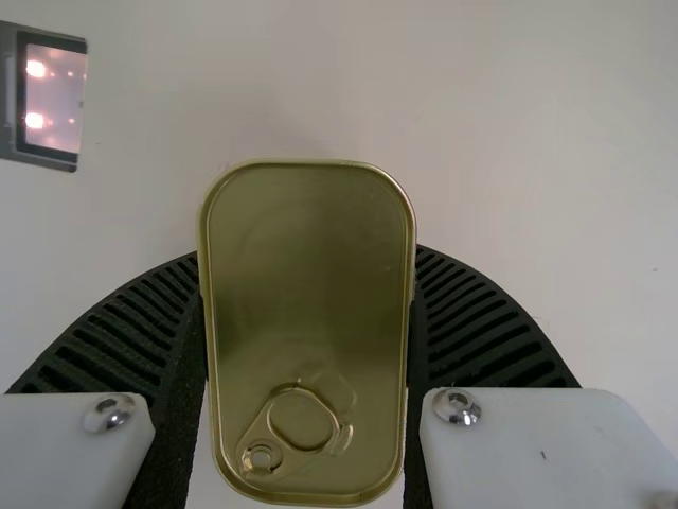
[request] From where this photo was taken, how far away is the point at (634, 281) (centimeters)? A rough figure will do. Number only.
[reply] 19
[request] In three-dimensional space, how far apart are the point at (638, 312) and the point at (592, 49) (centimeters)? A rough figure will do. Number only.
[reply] 12
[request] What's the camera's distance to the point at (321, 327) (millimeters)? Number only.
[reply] 107
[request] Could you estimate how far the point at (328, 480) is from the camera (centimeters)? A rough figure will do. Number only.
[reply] 11
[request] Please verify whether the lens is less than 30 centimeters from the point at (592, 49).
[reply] Yep.
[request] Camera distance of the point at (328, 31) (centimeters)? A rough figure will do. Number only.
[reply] 18
